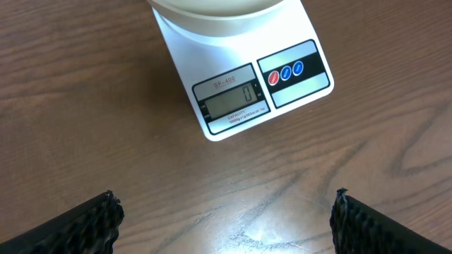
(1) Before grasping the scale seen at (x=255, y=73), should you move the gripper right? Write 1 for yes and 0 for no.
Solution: 1
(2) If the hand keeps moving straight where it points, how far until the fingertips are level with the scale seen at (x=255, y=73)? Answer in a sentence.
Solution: To be level with the scale seen at (x=255, y=73), the gripper must still advance 167 mm.
